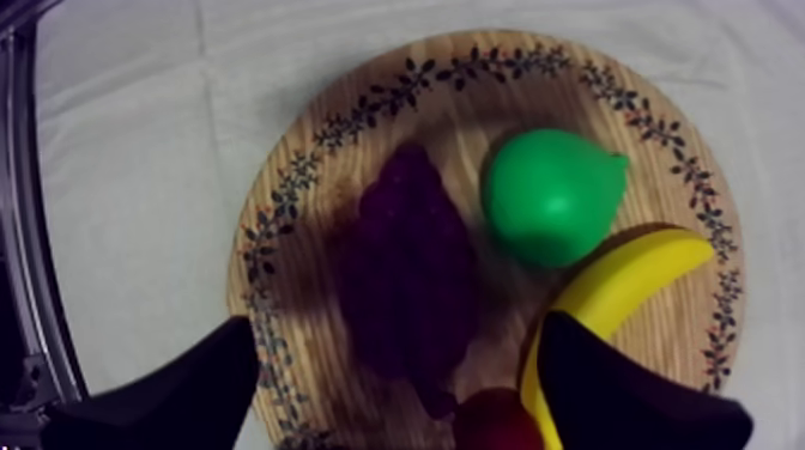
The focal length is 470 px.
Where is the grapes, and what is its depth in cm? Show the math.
Location: (407, 263)
Edge pixels: (339, 302), (477, 268)
Size in pixels = sqrt((477 - 339)^2 + (302 - 268)^2) = 142 px
Physical size: about 6.3 cm
Distance = focal length * physical size / size in pixels = 470 * 6.3 / 142 = 20.9 cm
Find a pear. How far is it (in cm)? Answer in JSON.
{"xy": [552, 198], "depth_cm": 19.3}
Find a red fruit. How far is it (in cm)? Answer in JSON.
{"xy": [496, 419], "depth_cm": 21.3}
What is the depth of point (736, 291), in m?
0.23
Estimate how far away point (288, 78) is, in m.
0.24
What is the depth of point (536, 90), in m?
0.24
